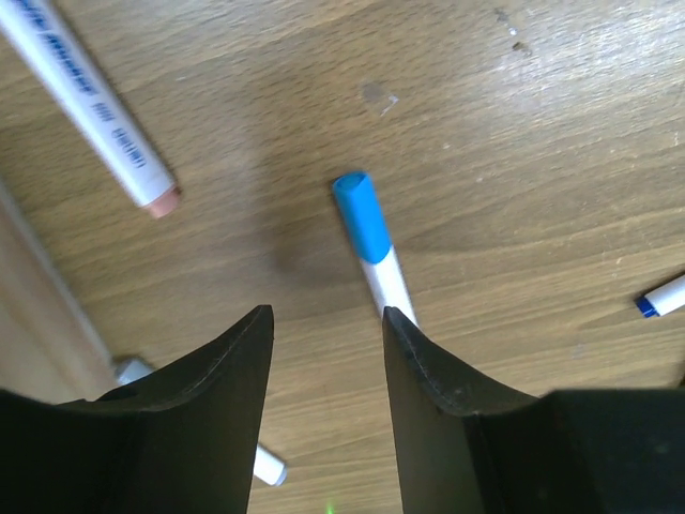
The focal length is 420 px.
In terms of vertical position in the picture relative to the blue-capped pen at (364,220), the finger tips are further down.
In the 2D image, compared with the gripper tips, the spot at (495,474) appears lower.
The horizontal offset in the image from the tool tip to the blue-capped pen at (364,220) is 1.3 cm to the right.
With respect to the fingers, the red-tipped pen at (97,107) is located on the left.
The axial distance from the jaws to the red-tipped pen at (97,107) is 2.7 cm.
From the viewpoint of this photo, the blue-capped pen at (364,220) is 14.0 cm away.
